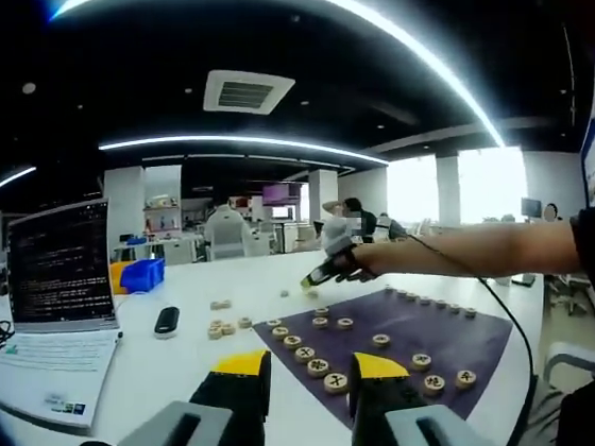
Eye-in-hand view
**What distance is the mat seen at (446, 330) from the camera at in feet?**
1.0ft or so.

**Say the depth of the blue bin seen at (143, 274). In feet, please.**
Estimated at 1.9ft.

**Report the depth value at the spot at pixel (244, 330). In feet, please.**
It's 1.2ft away.

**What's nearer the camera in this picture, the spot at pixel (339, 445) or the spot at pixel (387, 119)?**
Pretty sure it's the spot at pixel (339, 445).

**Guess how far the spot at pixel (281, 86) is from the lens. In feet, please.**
Maybe 7.3ft.

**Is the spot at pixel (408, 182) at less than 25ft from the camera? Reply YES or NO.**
YES

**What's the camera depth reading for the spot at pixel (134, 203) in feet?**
The camera is 13.4ft from the spot at pixel (134, 203).

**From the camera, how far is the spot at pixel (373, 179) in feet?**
It's 20.2ft away.

